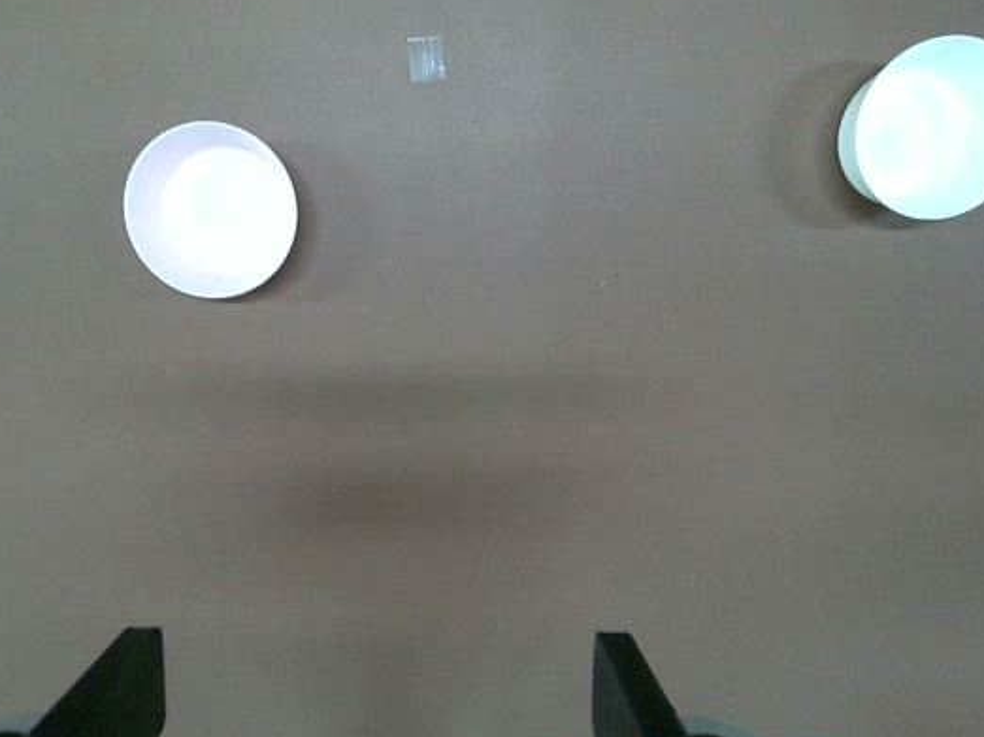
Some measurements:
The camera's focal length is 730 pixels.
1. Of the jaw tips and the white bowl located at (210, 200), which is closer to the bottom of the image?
The jaw tips are nearer the bottom of the image than the white bowl located at (210, 200).
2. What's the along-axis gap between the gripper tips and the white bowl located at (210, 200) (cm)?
39.1cm from the fingertips.
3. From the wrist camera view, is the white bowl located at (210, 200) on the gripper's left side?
yep
